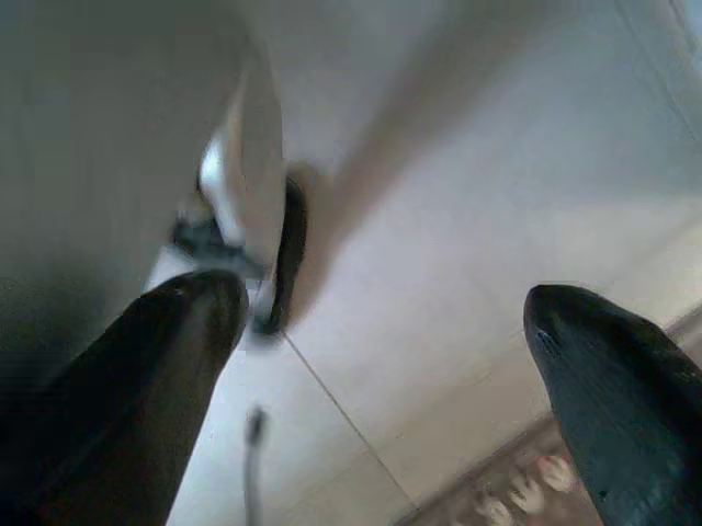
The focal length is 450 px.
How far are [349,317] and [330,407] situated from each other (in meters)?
0.13

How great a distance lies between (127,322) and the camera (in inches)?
2.69

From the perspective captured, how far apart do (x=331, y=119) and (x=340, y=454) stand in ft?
1.45

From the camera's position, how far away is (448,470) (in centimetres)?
62.0

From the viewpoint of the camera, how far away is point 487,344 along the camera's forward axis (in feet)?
1.95

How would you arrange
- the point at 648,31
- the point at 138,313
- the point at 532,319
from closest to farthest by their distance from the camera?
the point at 138,313, the point at 532,319, the point at 648,31

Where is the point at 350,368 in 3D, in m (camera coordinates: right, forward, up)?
(-0.001, 0.591, -0.148)

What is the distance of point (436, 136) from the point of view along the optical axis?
54.8cm

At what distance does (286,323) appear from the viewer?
575 millimetres

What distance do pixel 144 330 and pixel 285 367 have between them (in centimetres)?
53.7

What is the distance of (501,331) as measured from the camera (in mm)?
594

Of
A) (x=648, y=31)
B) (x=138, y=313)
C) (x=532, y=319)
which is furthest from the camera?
(x=648, y=31)

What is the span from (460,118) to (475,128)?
0.02 m

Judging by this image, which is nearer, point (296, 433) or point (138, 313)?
point (138, 313)

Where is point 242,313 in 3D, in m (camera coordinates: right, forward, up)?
(-0.024, 0.098, -0.012)

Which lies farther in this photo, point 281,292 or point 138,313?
point 281,292

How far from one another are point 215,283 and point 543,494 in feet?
2.30

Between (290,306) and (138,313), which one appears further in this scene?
(290,306)

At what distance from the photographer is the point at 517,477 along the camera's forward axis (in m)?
0.62

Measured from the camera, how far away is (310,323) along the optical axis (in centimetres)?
57.7

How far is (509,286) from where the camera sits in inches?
23.08

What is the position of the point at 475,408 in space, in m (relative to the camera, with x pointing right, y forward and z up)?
(0.170, 0.608, -0.207)

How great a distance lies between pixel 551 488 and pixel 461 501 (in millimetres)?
128
